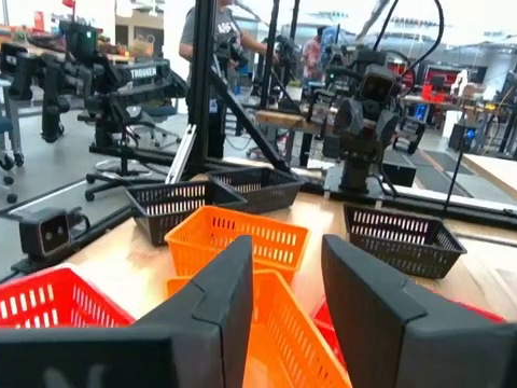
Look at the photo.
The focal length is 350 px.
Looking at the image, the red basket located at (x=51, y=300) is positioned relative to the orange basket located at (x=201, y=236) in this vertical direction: down.
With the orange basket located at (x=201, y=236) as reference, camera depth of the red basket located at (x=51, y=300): closer.
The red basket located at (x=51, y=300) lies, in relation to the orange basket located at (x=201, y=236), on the left side of it in the image.
